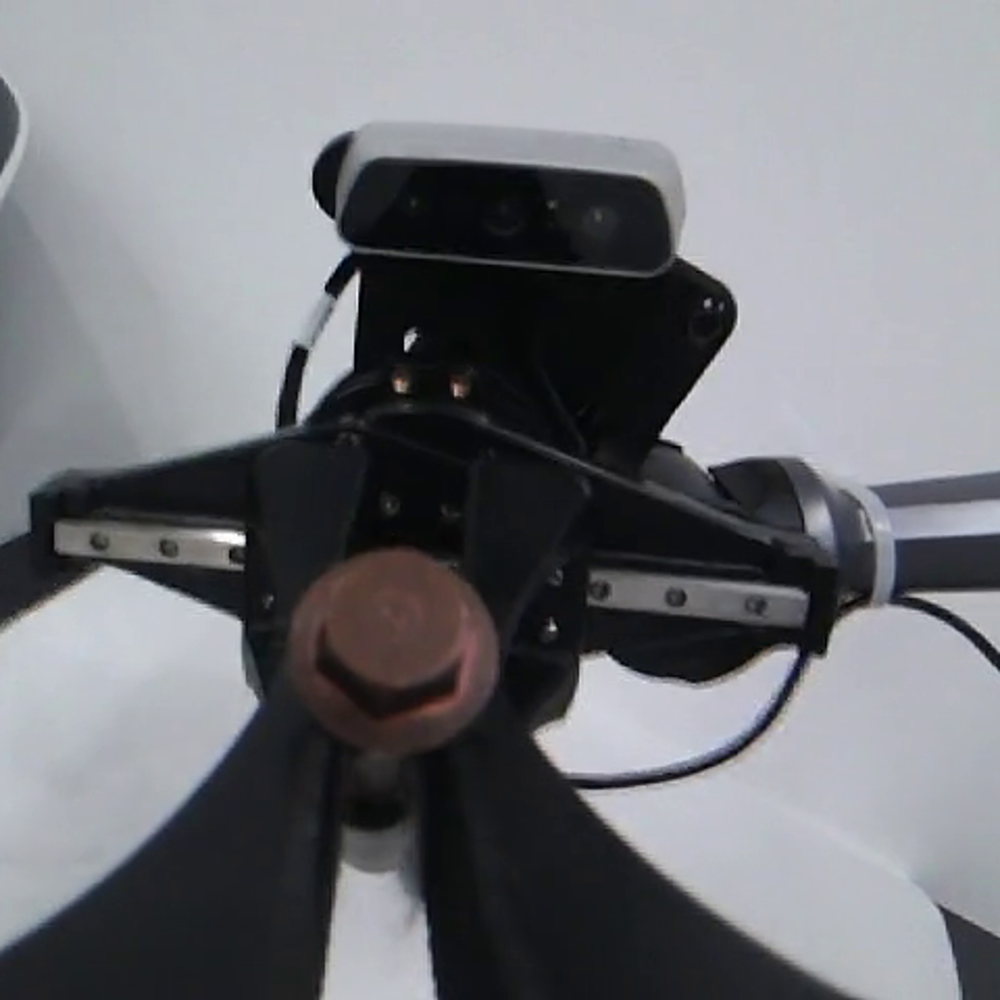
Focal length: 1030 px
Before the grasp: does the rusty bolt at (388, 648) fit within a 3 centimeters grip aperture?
Yes.

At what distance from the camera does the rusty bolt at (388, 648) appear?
Roughly 8.8 centimeters.

